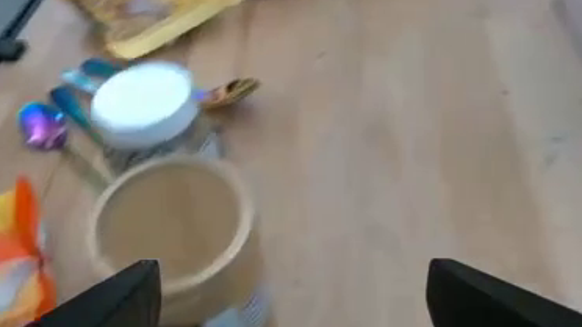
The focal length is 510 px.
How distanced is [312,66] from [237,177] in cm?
24.2

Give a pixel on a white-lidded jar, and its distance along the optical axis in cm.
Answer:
(144,99), 21.7 cm

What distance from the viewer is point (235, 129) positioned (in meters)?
0.358

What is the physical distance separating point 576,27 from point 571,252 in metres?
0.201

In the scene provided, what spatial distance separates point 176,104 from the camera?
21.4cm

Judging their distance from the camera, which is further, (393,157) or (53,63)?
(53,63)

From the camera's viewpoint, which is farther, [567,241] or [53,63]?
[53,63]

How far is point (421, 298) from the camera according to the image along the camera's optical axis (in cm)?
26.2

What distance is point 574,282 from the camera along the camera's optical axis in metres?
0.264

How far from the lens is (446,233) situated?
28.8cm

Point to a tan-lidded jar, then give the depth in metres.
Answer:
(171,227), 0.186 metres

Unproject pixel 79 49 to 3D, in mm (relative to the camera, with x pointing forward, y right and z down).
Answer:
(445, -192, -103)

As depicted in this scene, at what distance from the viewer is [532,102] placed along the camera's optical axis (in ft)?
1.168

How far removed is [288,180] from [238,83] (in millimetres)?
93

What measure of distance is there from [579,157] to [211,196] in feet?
0.805

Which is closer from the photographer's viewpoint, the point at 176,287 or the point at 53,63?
the point at 176,287

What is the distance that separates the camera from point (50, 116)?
14.15 inches

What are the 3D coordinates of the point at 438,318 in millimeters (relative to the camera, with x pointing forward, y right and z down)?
(103, 29, 31)

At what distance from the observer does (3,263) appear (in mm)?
248
